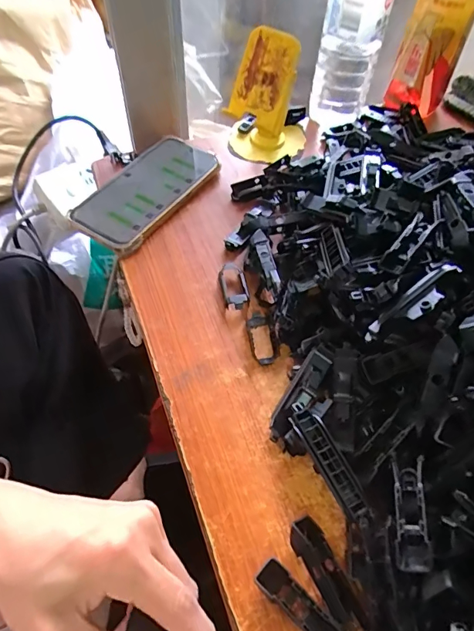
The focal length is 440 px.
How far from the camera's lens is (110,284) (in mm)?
603

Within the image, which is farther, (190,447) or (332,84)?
(332,84)

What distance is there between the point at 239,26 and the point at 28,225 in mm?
371

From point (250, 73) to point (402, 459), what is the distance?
40.6 cm

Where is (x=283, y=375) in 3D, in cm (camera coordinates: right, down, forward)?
(3.8, 4.8, 35.1)

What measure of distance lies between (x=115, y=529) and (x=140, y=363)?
0.686 m

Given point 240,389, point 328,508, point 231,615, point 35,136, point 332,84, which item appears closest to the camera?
point 231,615

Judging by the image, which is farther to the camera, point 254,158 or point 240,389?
point 254,158

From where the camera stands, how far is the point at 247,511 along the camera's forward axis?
0.292 meters

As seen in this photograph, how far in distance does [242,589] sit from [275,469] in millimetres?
77

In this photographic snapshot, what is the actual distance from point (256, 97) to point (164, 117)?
13.6 centimetres

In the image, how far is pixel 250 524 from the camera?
0.945ft

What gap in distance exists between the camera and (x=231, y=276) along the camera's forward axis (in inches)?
16.14

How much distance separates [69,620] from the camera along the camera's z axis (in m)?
0.191

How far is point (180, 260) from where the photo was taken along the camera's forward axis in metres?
0.421

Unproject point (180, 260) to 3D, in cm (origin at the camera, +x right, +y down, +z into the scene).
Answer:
(-5.5, -5.3, 42.1)

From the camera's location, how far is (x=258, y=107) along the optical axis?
18.80 inches

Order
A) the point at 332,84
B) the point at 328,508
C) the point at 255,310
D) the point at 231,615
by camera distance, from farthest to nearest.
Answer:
the point at 332,84, the point at 255,310, the point at 328,508, the point at 231,615

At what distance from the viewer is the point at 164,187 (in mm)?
456

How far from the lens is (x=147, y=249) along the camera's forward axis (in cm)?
42.8

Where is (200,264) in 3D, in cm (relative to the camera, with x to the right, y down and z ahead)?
(-3.5, -5.0, 42.0)

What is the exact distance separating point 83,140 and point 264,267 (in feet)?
1.289
